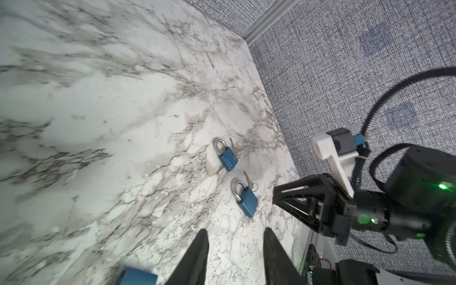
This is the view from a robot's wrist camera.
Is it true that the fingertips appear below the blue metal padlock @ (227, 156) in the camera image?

Yes.

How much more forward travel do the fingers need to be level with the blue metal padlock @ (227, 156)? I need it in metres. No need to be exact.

Estimated 0.21 m.

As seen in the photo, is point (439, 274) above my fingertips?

No.

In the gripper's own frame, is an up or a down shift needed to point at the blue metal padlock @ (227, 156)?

You'd move down.

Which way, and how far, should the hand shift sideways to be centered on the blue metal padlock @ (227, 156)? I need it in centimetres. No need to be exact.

Probably 1 cm to the left.

